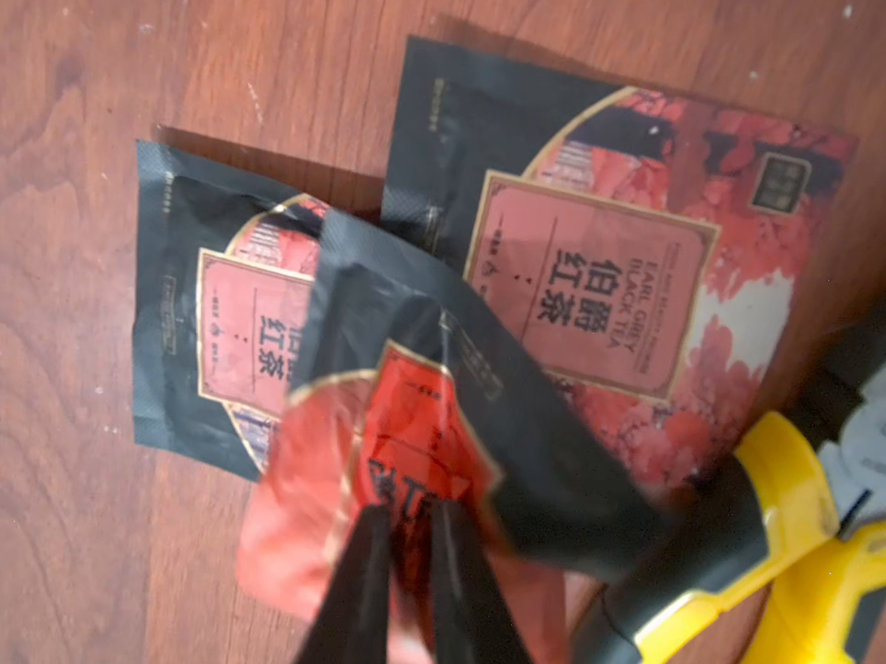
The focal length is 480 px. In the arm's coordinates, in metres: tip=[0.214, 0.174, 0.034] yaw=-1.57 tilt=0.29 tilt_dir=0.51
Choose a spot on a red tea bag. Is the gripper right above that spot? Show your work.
Red tea bag: pixel (420, 405)
Where the gripper would land: (420, 536)
Offset right in the image ~ -0.001 m
Offset up in the image ~ 0.024 m
Image right, in the arm's axes = (cos(yaw), sin(yaw)) = (cos(-1.57), sin(-1.57)) = (0.001, -1.000)
Image up, in the arm's axes = (-sin(yaw), cos(yaw)) = (1.000, 0.001)
Move = offset right * image right + offset up * image up = -0.001 * (0.001, -1.000) + 0.024 * (1.000, 0.001) = (0.024, 0.001) m
Goal = tip + move = (0.214, 0.174) + (0.024, 0.001) = (0.238, 0.175) m
Length of the move = sqrt(0.024**2 + 0.001**2) = 0.024 m
Lined up (within 0.02 m)? 0.024 >= 0.02, so no
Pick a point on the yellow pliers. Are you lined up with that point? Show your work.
Yellow pliers: pixel (859, 470)
Where the gripper would land: (420, 536)
Offset right in the image ~ 0.083 m
Offset up in the image ~ 0.015 m
Image right, in the arm's axes = (cos(yaw), sin(yaw)) = (cos(-1.57), sin(-1.57)) = (0.001, -1.000)
Image up, in the arm's axes = (-sin(yaw), cos(yaw)) = (1.000, 0.001)
Move = offset right * image right + offset up * image up = 0.083 * (0.001, -1.000) + 0.015 * (1.000, 0.001) = (0.015, -0.083) m
Goal = tip + move = (0.214, 0.174) + (0.015, -0.083) = (0.229, 0.091) m
Length of the move = sqrt(0.015**2 + (-0.083)**2) = 0.084 m
Lined up (within 0.02 m)? 0.084 >= 0.02, so no
